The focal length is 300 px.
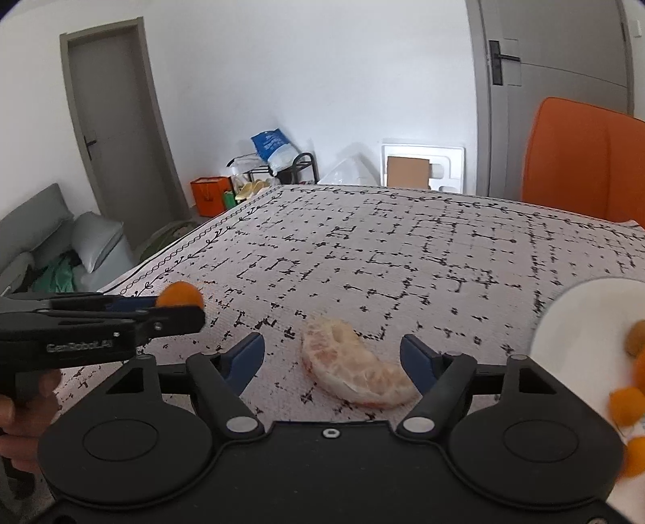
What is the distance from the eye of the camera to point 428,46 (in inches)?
45.29

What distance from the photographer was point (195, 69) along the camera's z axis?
71.84 inches

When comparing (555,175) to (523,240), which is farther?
(555,175)

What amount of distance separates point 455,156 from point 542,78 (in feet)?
2.170

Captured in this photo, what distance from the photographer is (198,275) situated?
303 millimetres

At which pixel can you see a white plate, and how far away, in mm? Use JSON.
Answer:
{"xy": [577, 343], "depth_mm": 139}

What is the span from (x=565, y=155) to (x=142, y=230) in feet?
9.211

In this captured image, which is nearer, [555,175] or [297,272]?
[297,272]

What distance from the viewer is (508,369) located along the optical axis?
0.245 ft

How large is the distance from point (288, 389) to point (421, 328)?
0.326ft

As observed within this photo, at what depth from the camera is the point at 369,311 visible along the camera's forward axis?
0.221 metres

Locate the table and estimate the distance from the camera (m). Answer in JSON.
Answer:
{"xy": [403, 250], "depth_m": 0.283}

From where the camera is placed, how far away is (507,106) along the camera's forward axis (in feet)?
3.682

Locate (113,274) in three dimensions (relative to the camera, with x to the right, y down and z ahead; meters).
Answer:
(-1.135, 0.042, 1.265)

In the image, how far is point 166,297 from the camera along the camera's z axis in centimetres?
18.6

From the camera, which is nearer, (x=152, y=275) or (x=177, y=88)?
(x=152, y=275)

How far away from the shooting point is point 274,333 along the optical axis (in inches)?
8.62

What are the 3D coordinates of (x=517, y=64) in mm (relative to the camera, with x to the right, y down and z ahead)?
(877, -955, 972)
